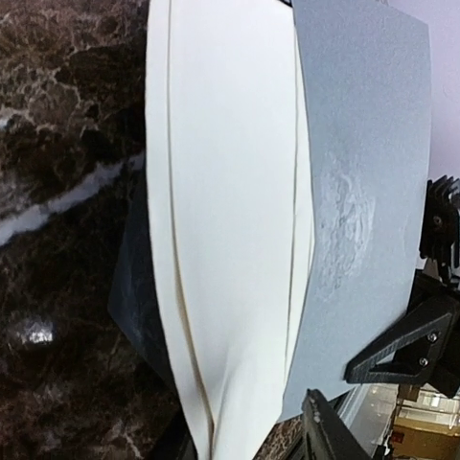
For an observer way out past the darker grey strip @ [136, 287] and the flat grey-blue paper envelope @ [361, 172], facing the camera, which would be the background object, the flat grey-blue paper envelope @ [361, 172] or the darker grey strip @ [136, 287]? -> The darker grey strip
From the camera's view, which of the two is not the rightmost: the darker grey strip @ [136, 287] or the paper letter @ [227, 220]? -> The darker grey strip
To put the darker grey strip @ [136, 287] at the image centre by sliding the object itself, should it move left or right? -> Right
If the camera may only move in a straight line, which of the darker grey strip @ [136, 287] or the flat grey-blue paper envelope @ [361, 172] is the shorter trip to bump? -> The darker grey strip
